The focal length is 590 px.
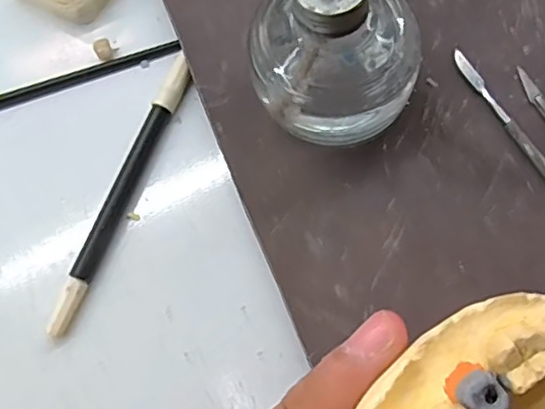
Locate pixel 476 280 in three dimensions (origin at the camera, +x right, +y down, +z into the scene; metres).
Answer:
(0.087, 0.032, 0.250)

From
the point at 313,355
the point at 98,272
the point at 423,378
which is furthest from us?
the point at 98,272

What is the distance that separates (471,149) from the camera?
10.47 inches

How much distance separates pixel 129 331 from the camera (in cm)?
26.8

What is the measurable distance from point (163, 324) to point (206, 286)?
23 mm

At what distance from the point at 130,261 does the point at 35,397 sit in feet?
0.211

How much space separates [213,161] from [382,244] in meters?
0.088

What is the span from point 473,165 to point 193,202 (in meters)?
0.130

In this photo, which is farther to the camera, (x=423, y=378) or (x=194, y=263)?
(x=194, y=263)

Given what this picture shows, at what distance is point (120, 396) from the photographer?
0.859 feet

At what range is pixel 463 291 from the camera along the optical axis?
0.249 metres

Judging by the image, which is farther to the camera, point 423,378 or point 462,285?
point 462,285

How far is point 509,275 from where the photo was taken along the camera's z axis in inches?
9.85

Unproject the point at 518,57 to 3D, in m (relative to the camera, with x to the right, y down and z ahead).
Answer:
(0.120, -0.072, 0.274)

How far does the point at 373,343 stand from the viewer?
4.53 inches

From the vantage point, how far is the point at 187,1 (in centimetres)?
29.6

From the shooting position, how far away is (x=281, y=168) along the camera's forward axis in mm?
273

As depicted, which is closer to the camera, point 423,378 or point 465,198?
point 423,378

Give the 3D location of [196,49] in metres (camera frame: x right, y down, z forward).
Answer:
(-0.036, -0.075, 0.287)

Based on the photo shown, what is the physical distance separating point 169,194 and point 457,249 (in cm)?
13.3

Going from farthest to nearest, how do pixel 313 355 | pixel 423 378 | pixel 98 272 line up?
pixel 98 272 → pixel 313 355 → pixel 423 378

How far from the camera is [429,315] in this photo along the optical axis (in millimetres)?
249

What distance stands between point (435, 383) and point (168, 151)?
20.5cm
